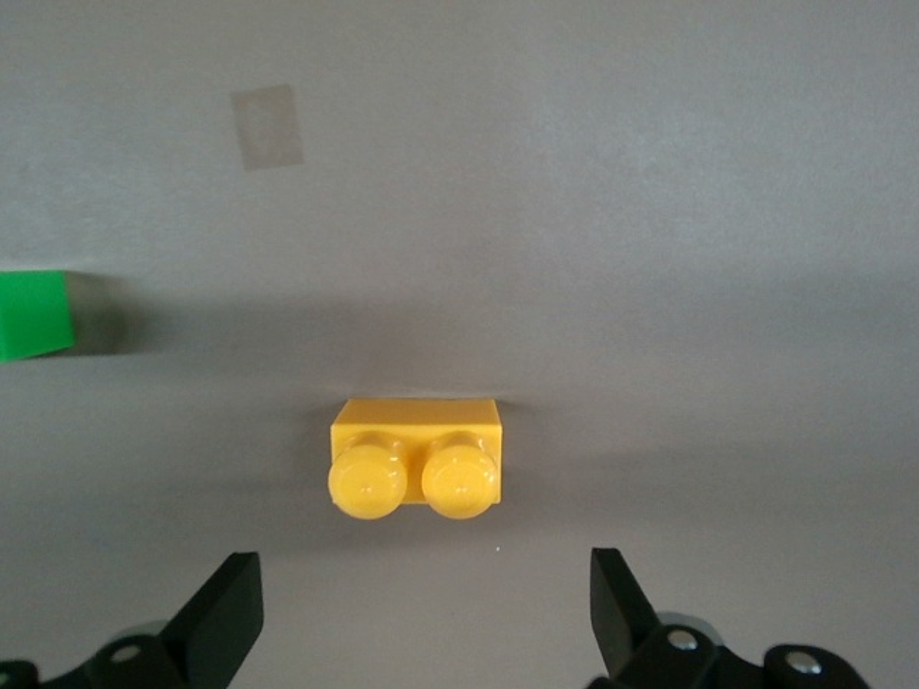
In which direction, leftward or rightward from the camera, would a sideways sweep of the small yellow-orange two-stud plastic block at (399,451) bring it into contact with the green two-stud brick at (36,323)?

Leftward.

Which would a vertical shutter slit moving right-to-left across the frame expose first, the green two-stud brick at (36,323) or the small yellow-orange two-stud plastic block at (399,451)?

The small yellow-orange two-stud plastic block.

